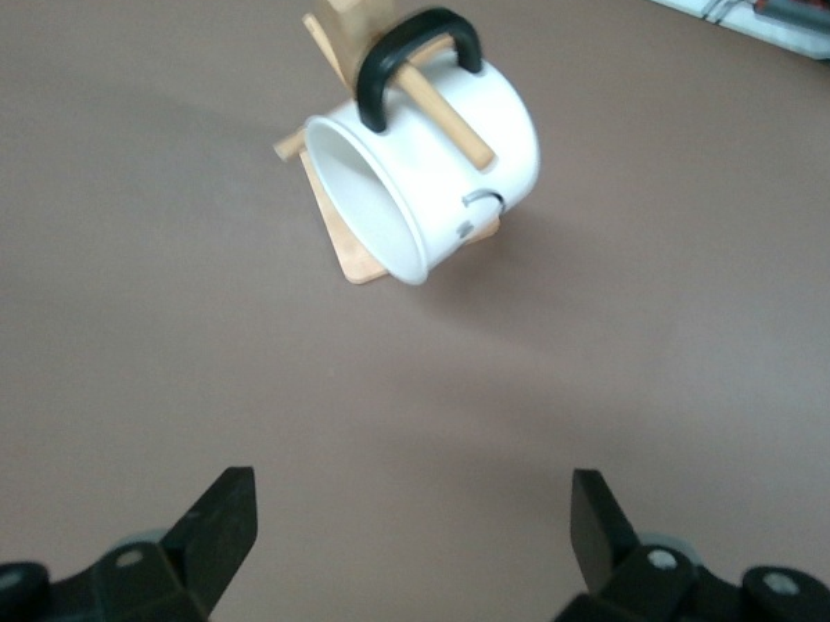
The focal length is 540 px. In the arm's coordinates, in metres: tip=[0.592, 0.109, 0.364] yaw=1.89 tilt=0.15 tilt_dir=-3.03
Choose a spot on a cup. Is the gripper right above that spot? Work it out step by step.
Cup: pixel (444, 166)
Where the gripper would land: (427, 379)
Offset right in the image ≈ 0.013 m
Offset up in the image ≈ 0.124 m
Image right, in the arm's axes = (cos(yaw), sin(yaw)) = (cos(1.89), sin(1.89)) = (-0.314, 0.949)
Image up, in the arm's axes = (-sin(yaw), cos(yaw)) = (-0.949, -0.314)
Move = offset right * image right + offset up * image up = 0.013 * (-0.314, 0.949) + 0.124 * (-0.949, -0.314) = (-0.122, -0.027) m
Target = tip + move = (0.592, 0.109) + (-0.122, -0.027) = (0.470, 0.082) m
Length of the move = sqrt((-0.122)^2 + (-0.027)^2) = 0.125 m
Lined up (within 0.02 m)? 0.125 >= 0.02, so no
